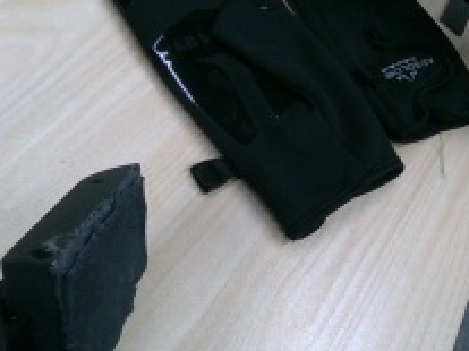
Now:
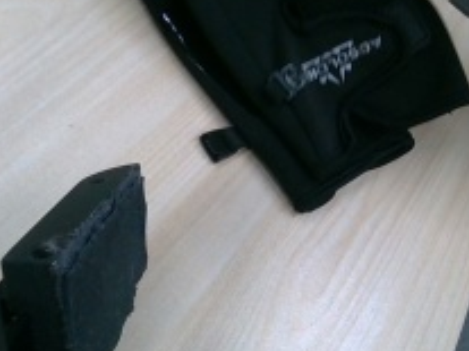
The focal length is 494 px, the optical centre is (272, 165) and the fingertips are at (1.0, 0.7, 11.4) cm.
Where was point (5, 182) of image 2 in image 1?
out of view
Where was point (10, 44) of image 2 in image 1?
[2, 81]
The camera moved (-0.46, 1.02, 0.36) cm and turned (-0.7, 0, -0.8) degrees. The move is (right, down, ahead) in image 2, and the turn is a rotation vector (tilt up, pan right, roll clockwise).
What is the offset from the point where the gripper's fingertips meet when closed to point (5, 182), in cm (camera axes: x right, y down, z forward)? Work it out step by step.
In image 1: out of view, so can't triangulate
Depth ≈ 17.0 cm
Right of the camera = (x - centre x) · depth / focal length = (5 - 272) · 17.0 / 494 = -9.2 cm
Down from the camera = (y - centre y) · depth / focal length = (182 - 165) · 17.0 / 494 = 0.6 cm
From the fingertips = (right, down, depth) - fingertips = (-9.2, 0.6, 17.0) - (1.0, 0.7, 11.4) = (-10.2, -0.1, 5.6) cm
Between the fingers? no
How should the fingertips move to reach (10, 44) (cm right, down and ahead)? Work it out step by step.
In image 1: (2, 81)
Lens distortion: small
Without the rotation = (2, 81) rotated by (0.7, 0, 0.8) degrees = (3, 71)
Shift in y = 71 - 44 = 27 px
Pixels from centre = 71 - 165 = -94 px
Depth = (focal length · move down - pixels from centre · move ahead) / shift = (494 · 1.02 - (-94) · 0.36) / 27 = (503.88 - (-33.84)) / 27 = 537.72 / 27 = 19.9 cm
Right of the camera = (x - centre x) · depth / focal length = (10 - 272) · 19.9 / 494 = -10.6 cm
Down from the camera = (y - centre y) · depth / focal length = (44 - 165) · 19.9 / 494 = -4.9 cm
From the fingertips = (right, down, depth) - fingertips = (-10.6, -4.9, 19.9) - (1.0, 0.7, 11.4) = (-11.6, -5.6, 8.5) cm
Between the fingers? no
